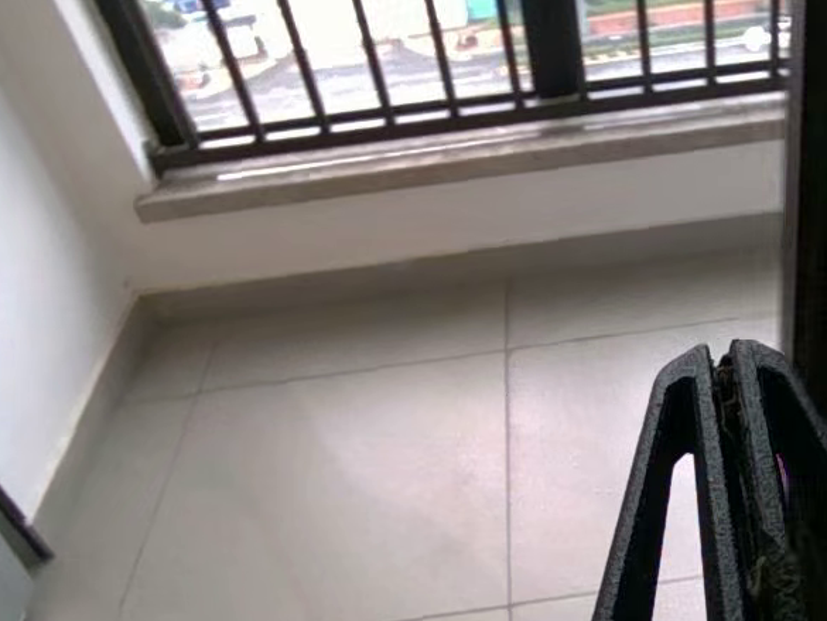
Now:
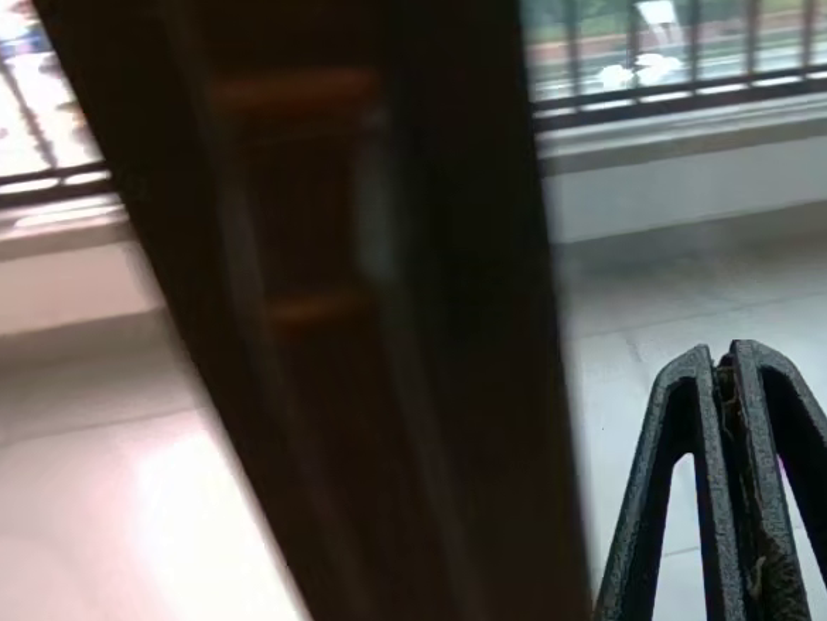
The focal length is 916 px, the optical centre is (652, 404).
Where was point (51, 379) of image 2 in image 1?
[241, 333]
